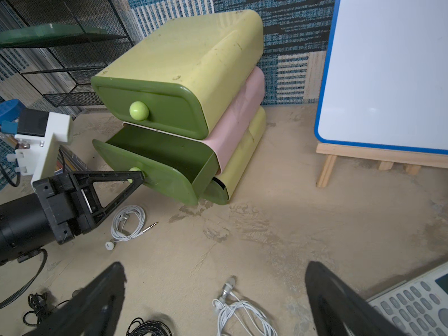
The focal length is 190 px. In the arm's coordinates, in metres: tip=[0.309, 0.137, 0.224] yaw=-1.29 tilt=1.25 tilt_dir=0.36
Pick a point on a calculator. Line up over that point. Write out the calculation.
Calculator: at (439, 302)
Going straight down, the gripper lands at: (250, 330)
Error right in the image ≈ 0.217 m
Error up in the image ≈ 0.021 m
Image right, in the arm's axes = (cos(yaw), sin(yaw)) = (cos(-1.29), sin(-1.29)) = (0.277, -0.961)
Image up, in the arm's axes = (-sin(yaw), cos(yaw)) = (0.961, 0.277)
Move = error right × image right + error up × image up = 0.217 × (0.277, -0.961) + 0.021 × (0.961, 0.277) = (0.080, -0.203) m
Goal = tip + move = (0.309, 0.137) + (0.080, -0.203) = (0.389, -0.066) m
Length of the move = √(0.080² + (-0.203)²) = 0.218 m
Lined up before moving (within 0.02 m)? 0.218 ≥ 0.02, so no
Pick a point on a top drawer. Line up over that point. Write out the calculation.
Top drawer: at (154, 99)
Going straight down, the gripper lands at: (250, 330)
Error right in the image ≈ -0.080 m
Error up in the image ≈ 0.188 m
Image right, in the arm's axes = (cos(yaw), sin(yaw)) = (cos(-1.29), sin(-1.29)) = (0.277, -0.961)
Image up, in the arm's axes = (-sin(yaw), cos(yaw)) = (0.961, 0.277)
Move = error right × image right + error up × image up = -0.080 × (0.277, -0.961) + 0.188 × (0.961, 0.277) = (0.159, 0.129) m
Goal = tip + move = (0.309, 0.137) + (0.159, 0.129) = (0.468, 0.266) m
Length of the move = √(0.159² + 0.129²) = 0.205 m
Lined up before moving (within 0.02 m)? 0.205 ≥ 0.02, so no
